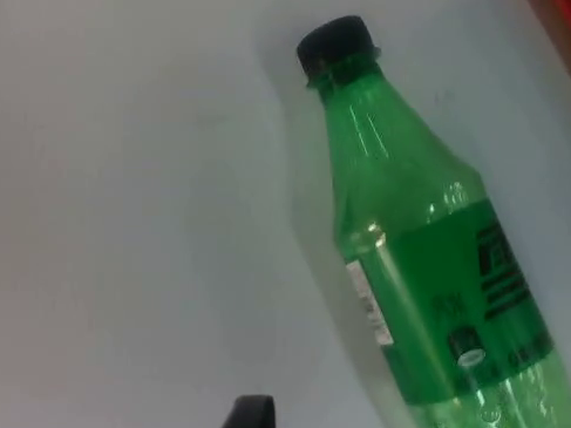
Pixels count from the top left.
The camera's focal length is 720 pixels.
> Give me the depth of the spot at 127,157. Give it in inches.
11.7 inches
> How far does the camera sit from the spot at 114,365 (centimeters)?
28.4 centimeters
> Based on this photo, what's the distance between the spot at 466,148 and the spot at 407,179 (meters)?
0.069 meters
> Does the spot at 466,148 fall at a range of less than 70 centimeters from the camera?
Yes
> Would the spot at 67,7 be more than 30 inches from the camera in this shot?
No
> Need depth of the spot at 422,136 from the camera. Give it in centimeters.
27.0 centimeters
